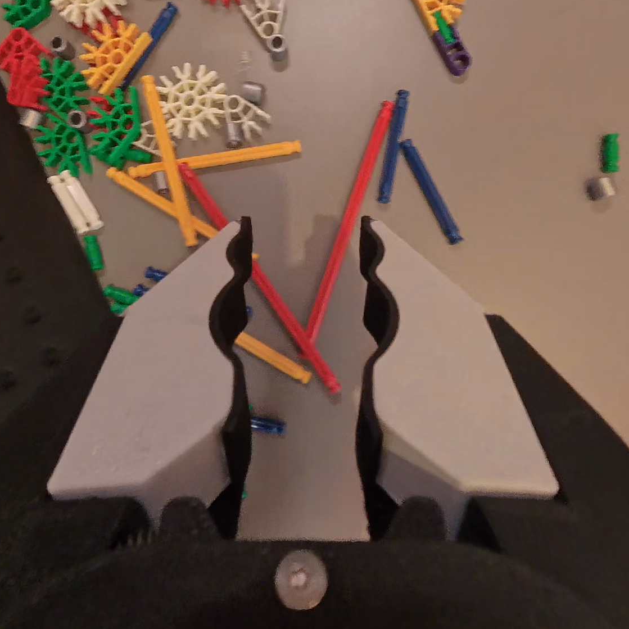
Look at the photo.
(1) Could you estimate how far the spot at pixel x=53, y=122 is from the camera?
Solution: Somewhere near 222 millimeters.
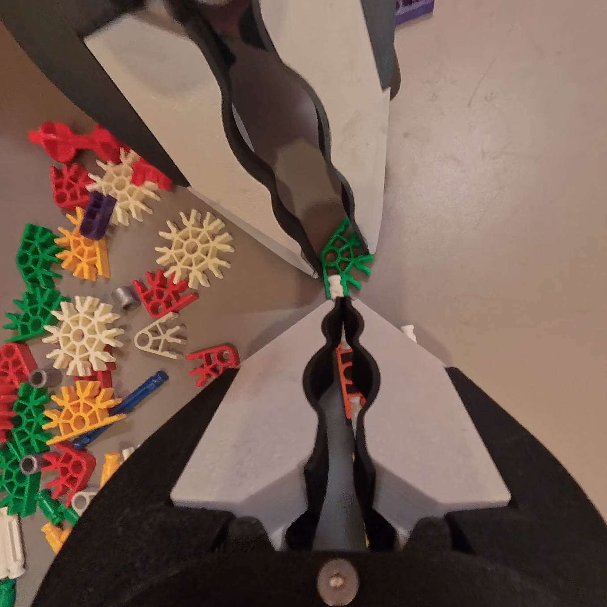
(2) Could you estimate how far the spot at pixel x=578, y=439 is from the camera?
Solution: Somewhere near 131 millimeters.
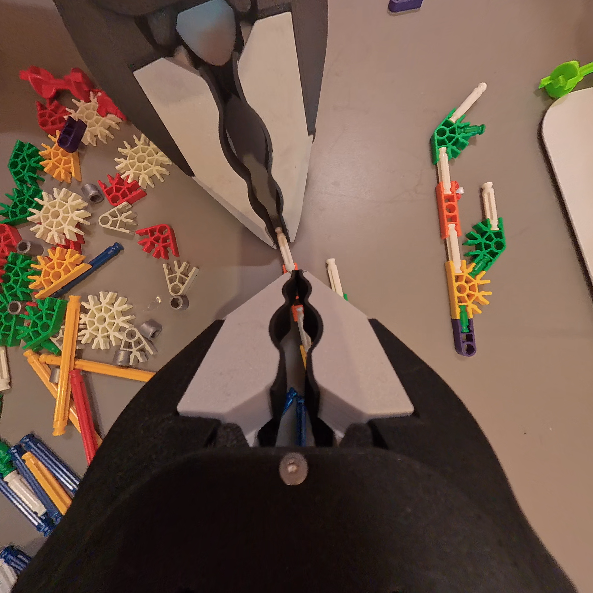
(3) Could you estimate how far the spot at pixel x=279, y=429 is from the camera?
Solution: Somewhere near 160 millimeters.
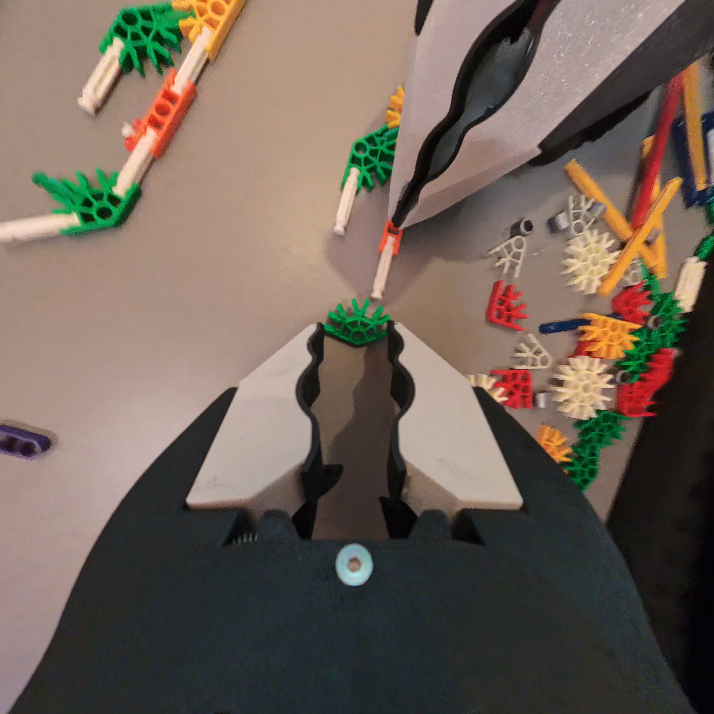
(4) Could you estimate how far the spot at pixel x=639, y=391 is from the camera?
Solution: Somewhere near 191 millimeters.
